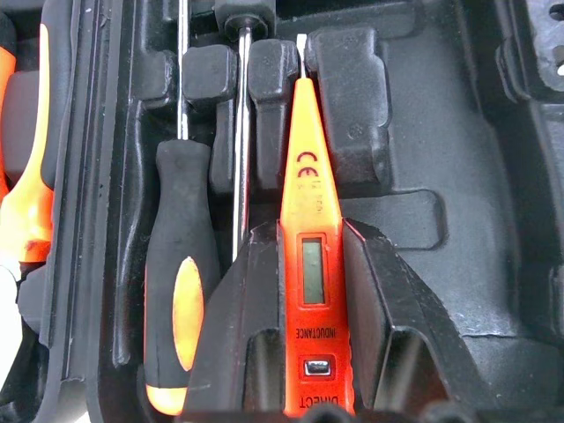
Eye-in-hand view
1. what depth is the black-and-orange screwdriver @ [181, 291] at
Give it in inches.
It's 3.8in away.
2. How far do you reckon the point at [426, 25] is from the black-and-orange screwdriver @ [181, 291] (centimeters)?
Approximately 11.8cm.
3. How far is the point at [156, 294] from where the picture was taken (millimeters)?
Roughly 97mm from the viewpoint.
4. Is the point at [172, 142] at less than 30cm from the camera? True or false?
True.
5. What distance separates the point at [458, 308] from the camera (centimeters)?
Roughly 10.2cm.
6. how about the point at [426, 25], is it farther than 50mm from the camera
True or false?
True.
